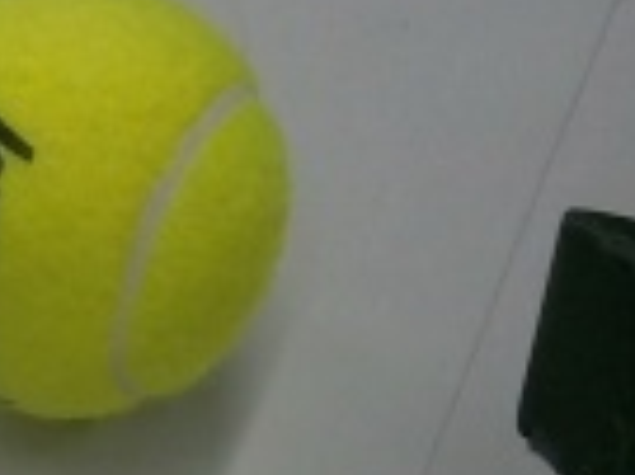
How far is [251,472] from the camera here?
17.5 cm

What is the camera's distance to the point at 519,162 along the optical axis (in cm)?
24.8

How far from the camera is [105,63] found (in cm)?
13.1

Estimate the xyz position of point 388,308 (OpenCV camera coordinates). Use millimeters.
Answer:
(13, 14, 210)

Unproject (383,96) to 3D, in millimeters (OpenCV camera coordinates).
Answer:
(13, -32, 248)

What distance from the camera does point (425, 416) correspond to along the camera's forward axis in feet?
0.643

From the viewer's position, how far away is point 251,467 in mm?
176

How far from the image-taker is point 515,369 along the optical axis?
21.0 cm

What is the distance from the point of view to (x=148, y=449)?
0.171m

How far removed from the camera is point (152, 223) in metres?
0.130

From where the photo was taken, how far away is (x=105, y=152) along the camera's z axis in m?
0.127

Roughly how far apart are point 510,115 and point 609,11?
0.180 ft

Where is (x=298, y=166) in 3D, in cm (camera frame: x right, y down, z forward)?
(-0.5, -1.5, 22.6)

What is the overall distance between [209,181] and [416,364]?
0.265 feet

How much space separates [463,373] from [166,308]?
0.086m
